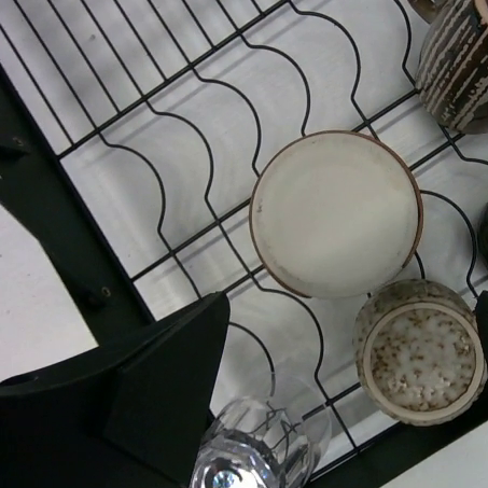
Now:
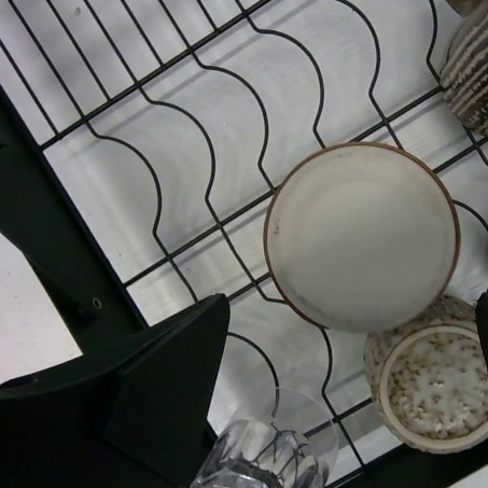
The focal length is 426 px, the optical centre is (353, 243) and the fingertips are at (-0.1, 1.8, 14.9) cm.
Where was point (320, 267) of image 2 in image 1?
[298, 240]
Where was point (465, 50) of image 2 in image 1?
[430, 52]
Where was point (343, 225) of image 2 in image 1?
[318, 202]
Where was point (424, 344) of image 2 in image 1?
[404, 320]
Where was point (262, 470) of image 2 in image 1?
[257, 440]
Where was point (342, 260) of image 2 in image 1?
[317, 232]
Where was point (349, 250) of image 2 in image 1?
[323, 224]
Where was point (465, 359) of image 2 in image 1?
[443, 334]
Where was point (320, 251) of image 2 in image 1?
[298, 226]
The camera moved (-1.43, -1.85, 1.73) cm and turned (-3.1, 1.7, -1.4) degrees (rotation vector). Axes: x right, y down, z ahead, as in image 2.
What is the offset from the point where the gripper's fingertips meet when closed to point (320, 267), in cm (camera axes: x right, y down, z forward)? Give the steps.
Same point in image 1: (298, 240)
Lens distortion: small
Without the rotation = (298, 240) rotated by (3.1, -1.7, 1.4) degrees = (285, 215)
Parallax in y = 215 − 267 = -52 px
Pixels from centre = 215 − 243 = -28 px
Depth = (focal length × move down − pixels from centre × move ahead) / parallax = (426 × (-1.85) − (-28) × 1.73) / (-52) = (-788.1 − (-48.44)) / (-52) = -739.66 / (-52) = 14.2 cm
Right of the camera = (x − centre x) × depth / focal length = (320 − 353) × 14.2 / 426 = -1.1 cm
Down from the camera = (y − centre y) × depth / focal length = (267 − 243) × 14.2 / 426 = 0.8 cm
From the fingertips = (right, down, depth) − fingertips = (-1.1, 0.8, 14.2) − (-0.1, 1.8, 14.9) = (-1.0, -1.0, -0.7) cm
Between the fingers? maybe
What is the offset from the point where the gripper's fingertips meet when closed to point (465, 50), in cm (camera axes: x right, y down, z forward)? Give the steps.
Same point in image 1: (430, 52)
Lens distortion: small
Without the rotation = (430, 52) rotated by (3.1, -1.7, 1.4) degrees = (424, 27)
Parallax in x = 424 − 465 = -41 px
Pixels from centre = 424 − 353 = 71 px
Depth = (focal length × move right − pixels from centre × move ahead) / parallax = (426 × (-1.43) − 71 × 1.73) / (-41) = (-609.18 − 122.83) / (-41) = -732.01 / (-41) = 17.9 cm
Right of the camera = (x − centre x) × depth / focal length = (465 − 353) × 17.9 / 426 = 4.7 cm
Down from the camera = (y − centre y) × depth / focal length = (50 − 243) × 17.9 / 426 = -8.1 cm
From the fingertips = (right, down, depth) − fingertips = (4.7, -8.1, 17.9) − (-0.1, 1.8, 14.9) = (4.8, -9.9, 3.0) cm
Between the fingers? no
